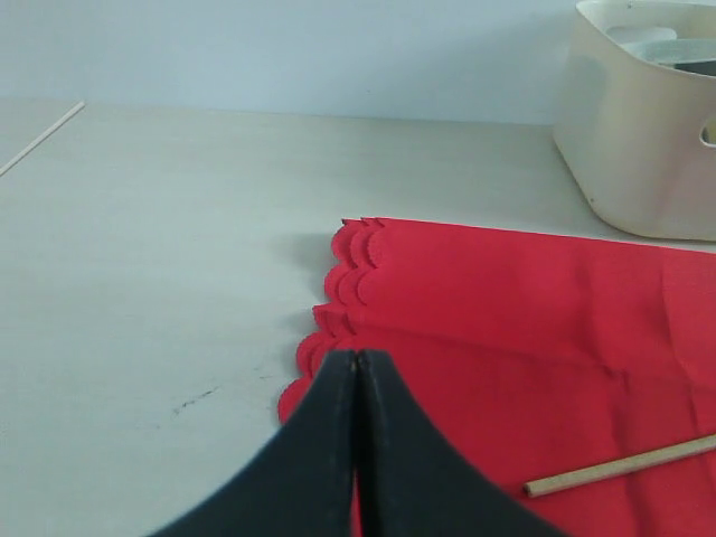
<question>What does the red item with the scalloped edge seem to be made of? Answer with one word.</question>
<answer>fabric</answer>
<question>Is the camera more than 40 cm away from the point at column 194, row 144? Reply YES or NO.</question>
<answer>YES</answer>
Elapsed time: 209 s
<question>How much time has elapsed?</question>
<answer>209 s</answer>
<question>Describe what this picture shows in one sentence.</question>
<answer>A dark gripper points over a pale surface where a folded red cloth with scalloped edges lies with a stick on top, near a cream bin.</answer>
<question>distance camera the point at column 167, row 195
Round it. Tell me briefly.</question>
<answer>It's roughly 53 cm from the lens.</answer>
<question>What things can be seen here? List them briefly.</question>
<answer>red cloth, stick, cream bin, gripper</answer>
